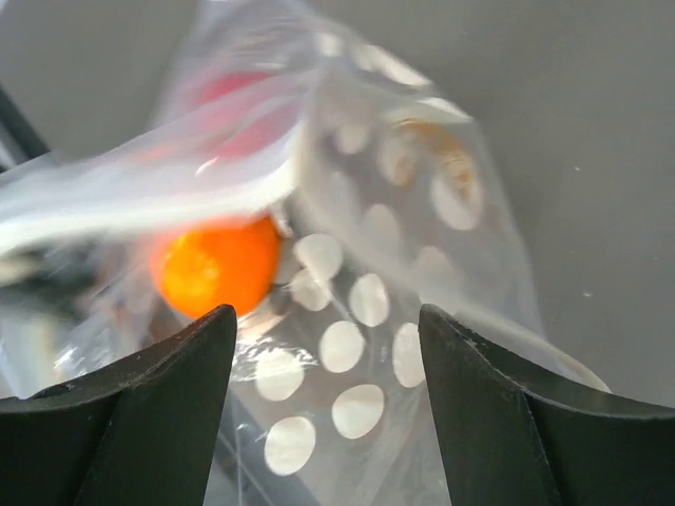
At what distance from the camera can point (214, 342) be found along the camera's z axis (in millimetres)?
120

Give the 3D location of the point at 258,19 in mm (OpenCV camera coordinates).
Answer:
(-58, -177, 305)

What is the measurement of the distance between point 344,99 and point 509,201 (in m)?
0.118

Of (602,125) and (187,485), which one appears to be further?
(602,125)

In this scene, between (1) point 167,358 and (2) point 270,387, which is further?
(2) point 270,387

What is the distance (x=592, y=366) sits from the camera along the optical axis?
20.4 centimetres

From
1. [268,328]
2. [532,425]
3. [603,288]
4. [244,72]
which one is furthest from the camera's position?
[244,72]

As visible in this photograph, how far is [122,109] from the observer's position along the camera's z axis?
0.349 m

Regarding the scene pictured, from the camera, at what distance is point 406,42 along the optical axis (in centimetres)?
25.9

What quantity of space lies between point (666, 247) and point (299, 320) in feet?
0.646

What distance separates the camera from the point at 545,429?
0.202 ft

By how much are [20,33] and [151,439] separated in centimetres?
51.8

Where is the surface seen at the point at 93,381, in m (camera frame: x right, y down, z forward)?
(-0.048, 0.024, 0.080)

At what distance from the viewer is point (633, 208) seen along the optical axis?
20.5cm

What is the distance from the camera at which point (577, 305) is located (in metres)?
0.210

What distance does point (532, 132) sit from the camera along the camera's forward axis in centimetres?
22.7

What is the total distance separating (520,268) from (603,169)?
6.6cm

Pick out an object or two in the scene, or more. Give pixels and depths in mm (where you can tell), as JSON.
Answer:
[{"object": "orange fruit", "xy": [211, 269], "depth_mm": 232}, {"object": "blurred red fruit", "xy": [237, 90]}]
